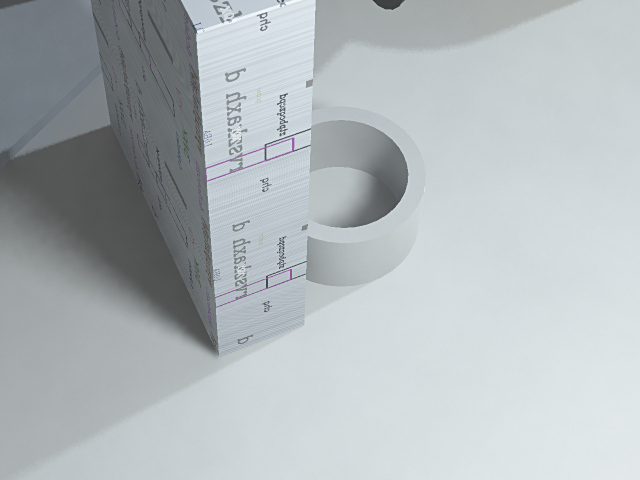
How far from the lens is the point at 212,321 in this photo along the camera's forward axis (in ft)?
2.61

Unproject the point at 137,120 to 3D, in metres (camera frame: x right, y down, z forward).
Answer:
(-0.101, -0.066, 0.798)

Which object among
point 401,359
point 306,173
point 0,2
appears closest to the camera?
point 306,173

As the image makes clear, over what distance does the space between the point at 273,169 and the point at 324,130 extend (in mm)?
177

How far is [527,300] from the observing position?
2.768 feet

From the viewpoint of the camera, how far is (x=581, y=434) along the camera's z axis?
79.9cm

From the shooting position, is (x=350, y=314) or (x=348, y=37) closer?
(x=350, y=314)

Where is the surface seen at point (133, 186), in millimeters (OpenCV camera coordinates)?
(-114, -33, 880)

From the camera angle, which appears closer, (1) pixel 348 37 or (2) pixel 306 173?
(2) pixel 306 173

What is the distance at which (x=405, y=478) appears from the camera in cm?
78.2

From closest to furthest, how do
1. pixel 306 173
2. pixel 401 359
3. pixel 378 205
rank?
pixel 306 173 → pixel 401 359 → pixel 378 205

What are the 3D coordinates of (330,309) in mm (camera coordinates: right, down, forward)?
(6, 40, 837)

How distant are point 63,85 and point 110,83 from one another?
0.07 meters

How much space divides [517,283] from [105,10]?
0.940ft

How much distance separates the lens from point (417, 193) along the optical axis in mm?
824

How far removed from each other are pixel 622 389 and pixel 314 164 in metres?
0.23

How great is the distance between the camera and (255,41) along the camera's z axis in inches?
23.63

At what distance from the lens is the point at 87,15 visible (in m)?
0.94

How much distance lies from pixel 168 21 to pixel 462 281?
29.6cm

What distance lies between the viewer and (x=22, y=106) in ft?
2.94

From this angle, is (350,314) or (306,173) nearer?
(306,173)

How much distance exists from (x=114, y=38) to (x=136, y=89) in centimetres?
3.3

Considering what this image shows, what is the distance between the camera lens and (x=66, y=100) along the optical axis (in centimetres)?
90.7
